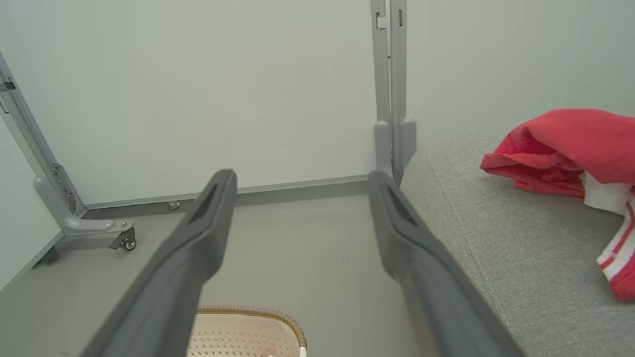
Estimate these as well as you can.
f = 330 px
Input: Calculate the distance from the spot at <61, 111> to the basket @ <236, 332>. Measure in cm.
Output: About 79.1 cm
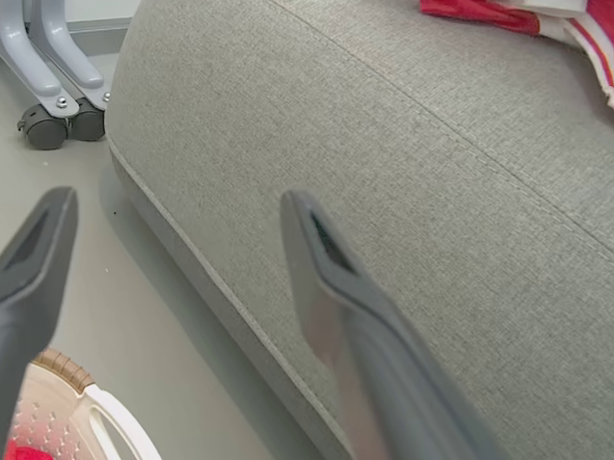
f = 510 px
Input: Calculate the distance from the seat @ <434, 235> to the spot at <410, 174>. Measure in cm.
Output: About 3.6 cm
